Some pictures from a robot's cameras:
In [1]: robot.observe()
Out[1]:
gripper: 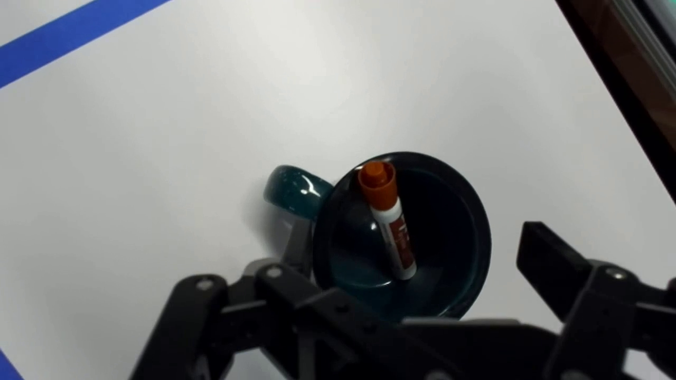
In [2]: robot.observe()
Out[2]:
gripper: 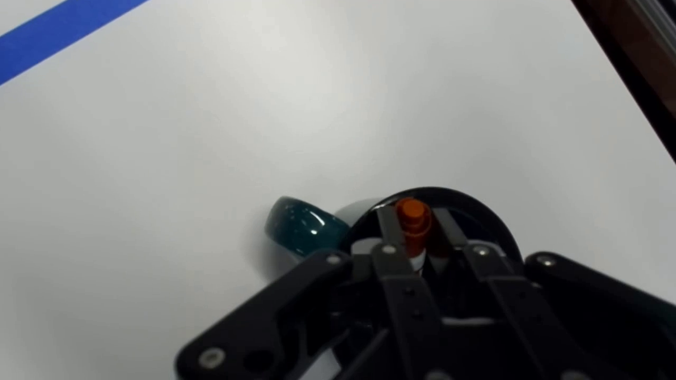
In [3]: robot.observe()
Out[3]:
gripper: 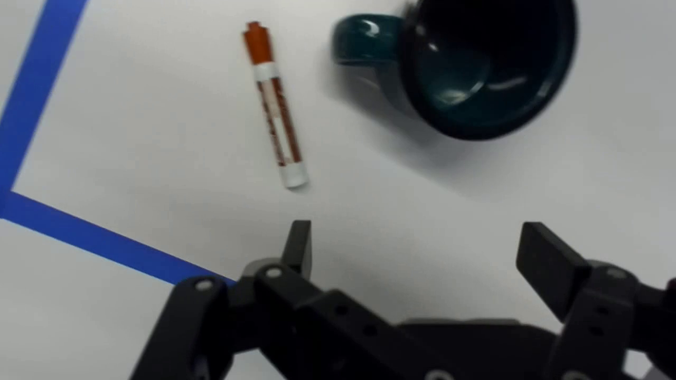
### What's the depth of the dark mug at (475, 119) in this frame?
Roughly 8.9 inches.

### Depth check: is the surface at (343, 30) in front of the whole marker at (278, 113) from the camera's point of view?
Yes

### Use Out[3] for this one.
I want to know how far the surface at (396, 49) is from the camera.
It's about 8.3 inches away.

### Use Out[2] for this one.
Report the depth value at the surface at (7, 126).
Roughly 8.7 inches.

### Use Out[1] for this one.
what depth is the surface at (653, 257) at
About 13.3 inches.

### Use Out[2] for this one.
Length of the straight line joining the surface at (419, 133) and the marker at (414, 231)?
That's roughly 5.2 inches.

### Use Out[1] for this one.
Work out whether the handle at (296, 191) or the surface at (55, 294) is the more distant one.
I think the surface at (55, 294).

